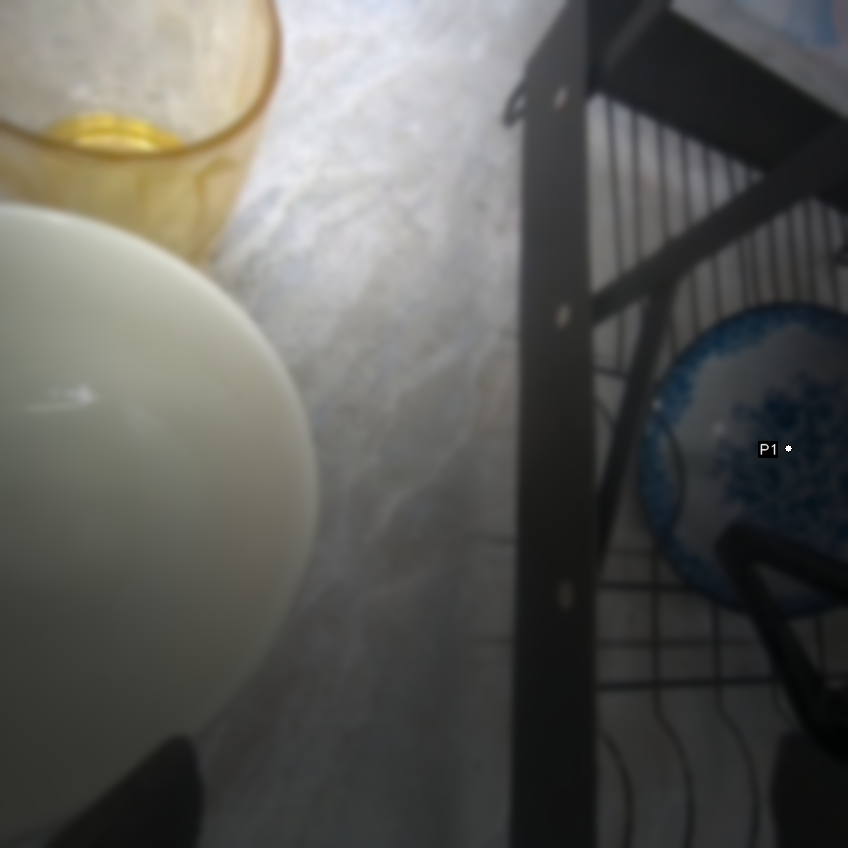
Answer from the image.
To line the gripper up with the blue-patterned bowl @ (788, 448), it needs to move thirteen centimetres right.
